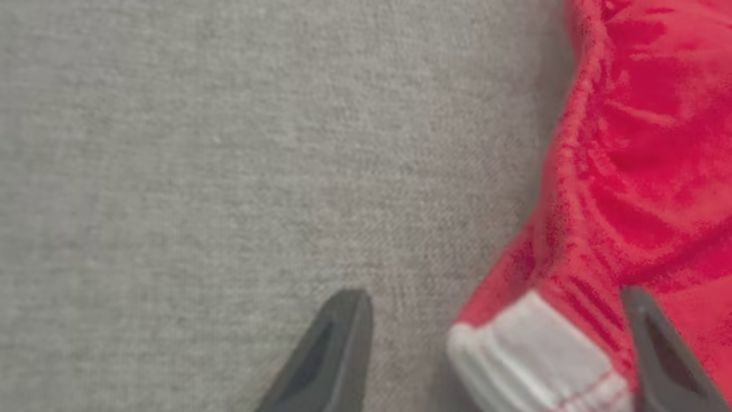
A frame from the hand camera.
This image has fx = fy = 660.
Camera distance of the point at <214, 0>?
5.7 inches
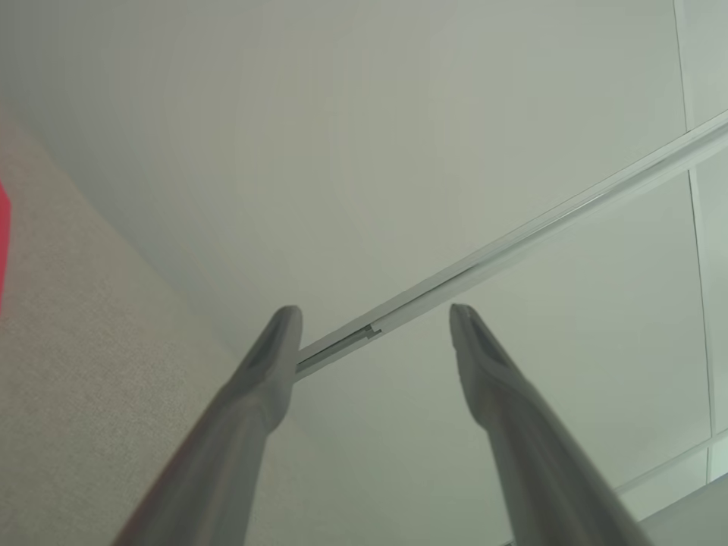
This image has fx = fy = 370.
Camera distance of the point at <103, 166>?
22.1 inches
